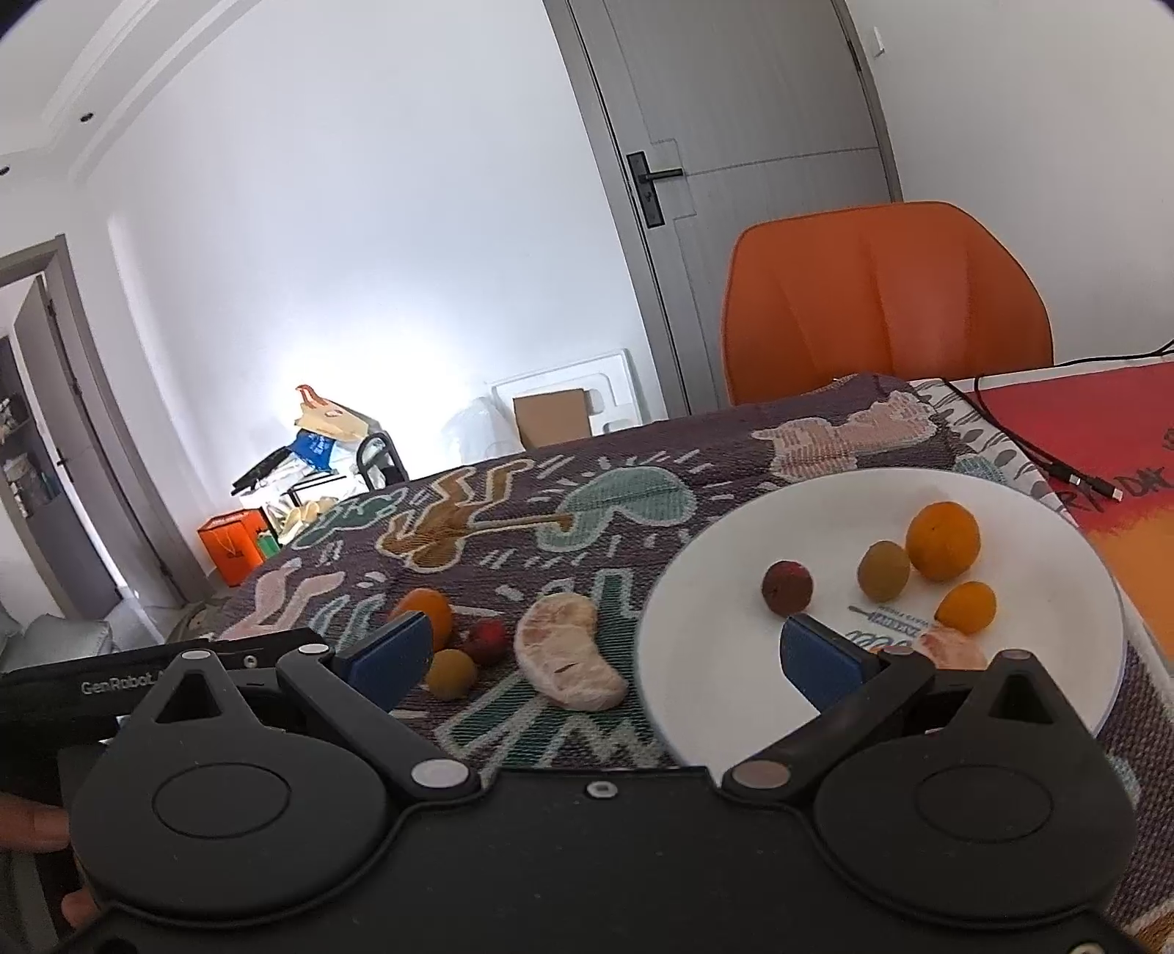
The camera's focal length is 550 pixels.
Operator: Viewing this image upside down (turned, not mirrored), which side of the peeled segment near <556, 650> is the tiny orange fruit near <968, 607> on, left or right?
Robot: left
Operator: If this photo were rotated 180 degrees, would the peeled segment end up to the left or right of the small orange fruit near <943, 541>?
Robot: right
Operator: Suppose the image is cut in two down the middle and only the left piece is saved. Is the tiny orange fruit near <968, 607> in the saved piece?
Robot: no
